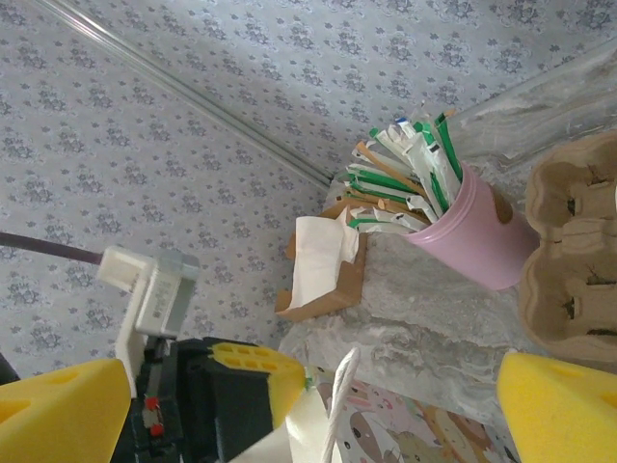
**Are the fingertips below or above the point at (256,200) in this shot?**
In the shot, the fingertips are below the point at (256,200).

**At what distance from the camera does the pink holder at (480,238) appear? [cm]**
The z-distance from the camera to the pink holder is 40 centimetres.

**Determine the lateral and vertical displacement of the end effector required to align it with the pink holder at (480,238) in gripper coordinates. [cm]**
The alignment correction needed for the pink holder at (480,238) in the gripper frame is 18 centimetres to the right and 11 centimetres down.

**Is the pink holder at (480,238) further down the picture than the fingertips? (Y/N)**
N.

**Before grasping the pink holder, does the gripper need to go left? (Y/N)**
N

